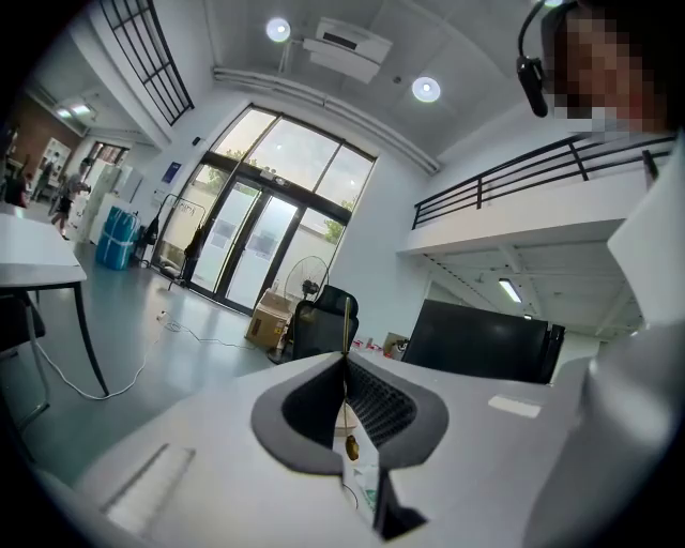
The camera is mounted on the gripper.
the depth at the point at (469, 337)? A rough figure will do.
Roughly 0.31 m.

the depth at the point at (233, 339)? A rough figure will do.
Roughly 1.80 m.

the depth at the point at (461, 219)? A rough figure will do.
Roughly 2.02 m.

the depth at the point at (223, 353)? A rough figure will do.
Roughly 1.40 m.

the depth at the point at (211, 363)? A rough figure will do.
Roughly 1.15 m.

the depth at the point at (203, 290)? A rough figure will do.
Roughly 2.55 m.

